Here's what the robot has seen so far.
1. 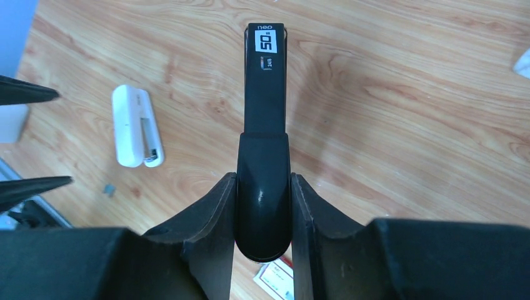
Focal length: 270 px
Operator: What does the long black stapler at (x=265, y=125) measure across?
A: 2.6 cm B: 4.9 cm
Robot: A: 2.6 cm
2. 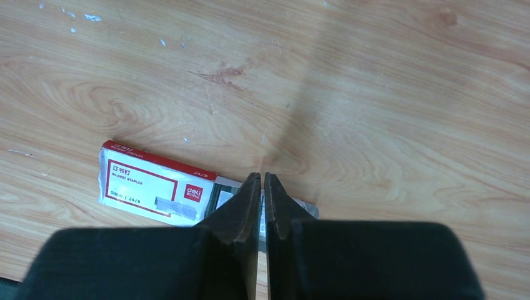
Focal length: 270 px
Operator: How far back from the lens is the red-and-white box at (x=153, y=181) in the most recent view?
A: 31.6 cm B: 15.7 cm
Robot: B: 15.7 cm
